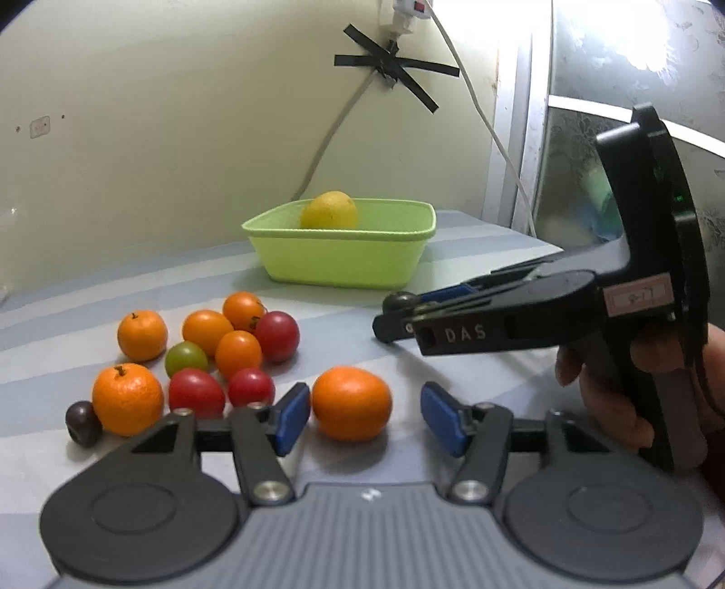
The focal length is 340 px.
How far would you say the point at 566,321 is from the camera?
117 mm

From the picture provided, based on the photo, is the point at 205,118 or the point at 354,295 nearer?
the point at 354,295

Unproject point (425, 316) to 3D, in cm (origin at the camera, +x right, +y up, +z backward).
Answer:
(2.8, -0.3, -17.1)

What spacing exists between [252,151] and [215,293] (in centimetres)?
22.6

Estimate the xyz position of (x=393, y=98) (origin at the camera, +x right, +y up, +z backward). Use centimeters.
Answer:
(3.5, 33.3, -45.2)

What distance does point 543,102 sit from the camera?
0.488 meters

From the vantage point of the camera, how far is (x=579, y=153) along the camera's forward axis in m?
0.480

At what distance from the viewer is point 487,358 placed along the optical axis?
224mm

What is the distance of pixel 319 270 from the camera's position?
287mm

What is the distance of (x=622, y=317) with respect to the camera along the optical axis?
0.341ft

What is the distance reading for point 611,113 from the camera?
15.30 inches

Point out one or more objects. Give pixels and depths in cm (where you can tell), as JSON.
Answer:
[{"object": "orange mandarin", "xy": [351, 403], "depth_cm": 13.9}, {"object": "taped cable", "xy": [390, 68]}]

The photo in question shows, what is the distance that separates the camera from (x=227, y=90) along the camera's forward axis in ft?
1.104

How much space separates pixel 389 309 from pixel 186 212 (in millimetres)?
336

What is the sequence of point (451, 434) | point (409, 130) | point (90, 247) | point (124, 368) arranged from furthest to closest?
point (409, 130)
point (90, 247)
point (124, 368)
point (451, 434)

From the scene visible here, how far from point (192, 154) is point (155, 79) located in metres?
0.122

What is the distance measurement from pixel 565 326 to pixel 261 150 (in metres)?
0.426

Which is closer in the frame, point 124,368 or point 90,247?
point 124,368
